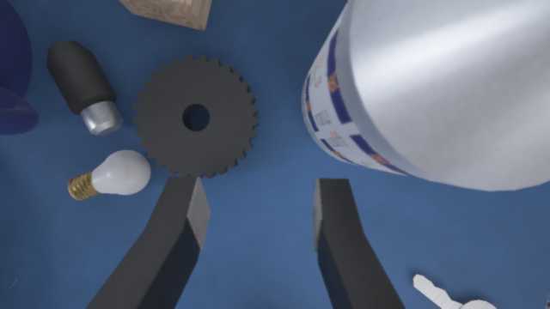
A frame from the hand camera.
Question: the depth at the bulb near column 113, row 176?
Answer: Approx. 0.140m

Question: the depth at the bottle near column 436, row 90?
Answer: Approx. 0.057m

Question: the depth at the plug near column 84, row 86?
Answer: Approx. 0.140m

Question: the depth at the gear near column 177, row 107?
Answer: Approx. 0.146m

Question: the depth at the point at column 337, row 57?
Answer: Approx. 0.080m

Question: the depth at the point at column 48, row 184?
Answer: Approx. 0.161m

